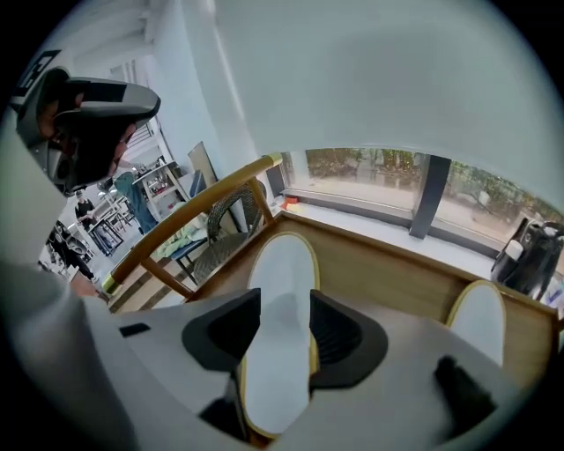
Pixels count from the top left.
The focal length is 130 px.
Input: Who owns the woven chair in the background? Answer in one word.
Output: Unknown
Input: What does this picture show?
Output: A wide-angle view past a gripper's black fingers shows white rounded shapes with yellow edges against a brown surface, with a wooden rail, a window and a cluttered room beyond.
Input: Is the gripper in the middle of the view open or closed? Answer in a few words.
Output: It is open.
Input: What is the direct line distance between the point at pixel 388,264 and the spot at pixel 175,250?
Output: about 104.3 cm
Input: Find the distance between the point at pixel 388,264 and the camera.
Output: about 15.7 cm
